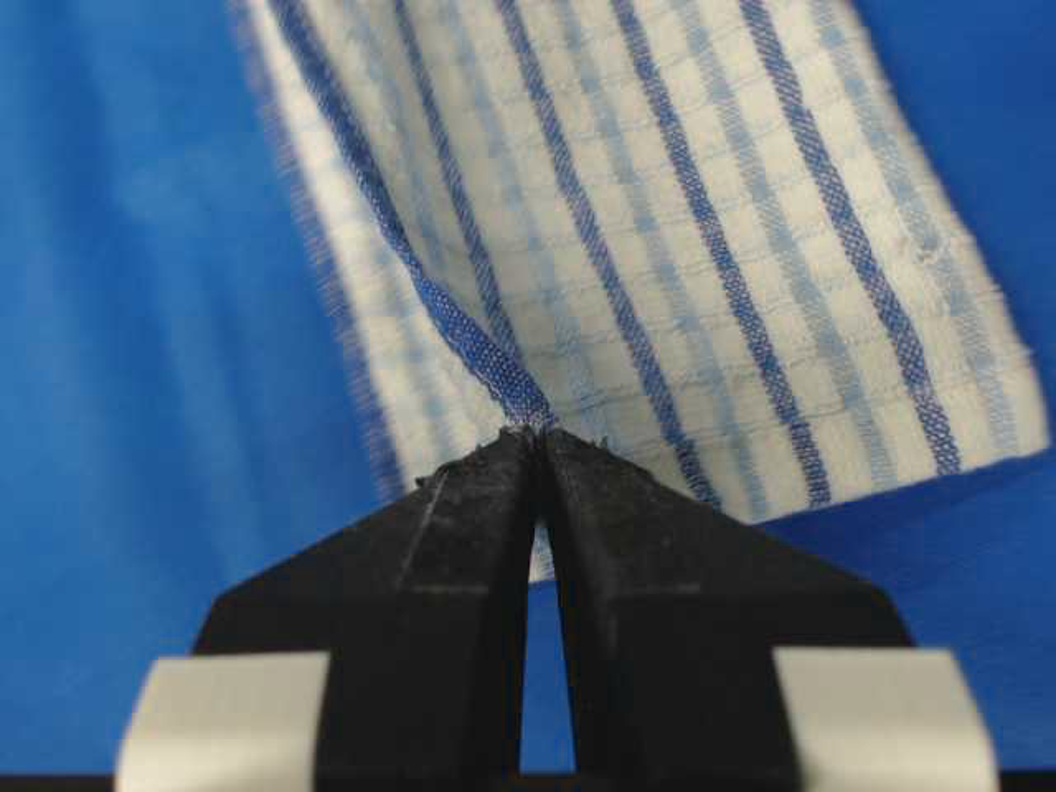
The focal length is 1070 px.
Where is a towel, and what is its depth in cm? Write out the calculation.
Location: (711, 248)
Endpoints: (335, 260), (982, 260)
Apparent span = 982 − 335 = 647 px
Actual span ≈ 14.3 cm
Depth = focal length × actual span ÷ apparent span = 1070 × 14.3 ÷ 647 = 23.6 cm
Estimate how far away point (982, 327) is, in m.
0.223
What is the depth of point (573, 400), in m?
0.229
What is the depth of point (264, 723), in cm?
7.6
